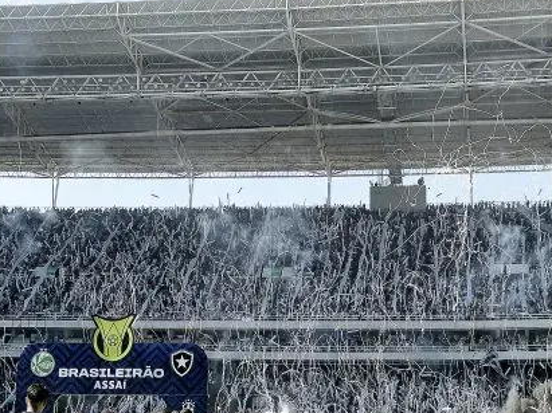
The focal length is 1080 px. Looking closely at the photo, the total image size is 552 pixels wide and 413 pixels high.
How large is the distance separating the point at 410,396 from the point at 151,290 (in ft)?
50.2

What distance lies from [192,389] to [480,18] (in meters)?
24.4

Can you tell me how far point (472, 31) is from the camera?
4786 centimetres

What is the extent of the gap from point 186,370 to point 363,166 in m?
34.3

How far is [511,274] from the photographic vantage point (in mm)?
57906

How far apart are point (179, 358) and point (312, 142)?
30.4m

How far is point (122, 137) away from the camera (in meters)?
57.6

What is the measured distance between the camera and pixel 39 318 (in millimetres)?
57569

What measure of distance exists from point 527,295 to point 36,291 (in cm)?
2634

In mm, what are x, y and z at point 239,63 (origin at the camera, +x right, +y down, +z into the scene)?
(-1744, -6830, 51869)

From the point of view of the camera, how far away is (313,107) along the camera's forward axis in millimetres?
53985

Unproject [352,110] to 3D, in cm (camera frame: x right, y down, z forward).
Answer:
(386, -485, 5505)

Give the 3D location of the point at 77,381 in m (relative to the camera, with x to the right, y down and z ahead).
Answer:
(-5.48, 4.83, 29.64)

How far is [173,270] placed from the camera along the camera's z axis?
6024cm

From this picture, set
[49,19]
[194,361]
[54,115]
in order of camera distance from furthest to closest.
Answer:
[54,115]
[49,19]
[194,361]

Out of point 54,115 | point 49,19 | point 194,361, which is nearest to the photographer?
point 194,361

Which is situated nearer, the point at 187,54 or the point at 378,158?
the point at 187,54

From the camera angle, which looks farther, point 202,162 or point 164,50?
point 202,162

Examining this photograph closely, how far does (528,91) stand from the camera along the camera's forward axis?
52.3 meters

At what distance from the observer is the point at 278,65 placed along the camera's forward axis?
2035 inches

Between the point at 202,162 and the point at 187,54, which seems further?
the point at 202,162

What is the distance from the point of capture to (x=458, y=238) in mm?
60111

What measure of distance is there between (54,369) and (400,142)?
106 feet
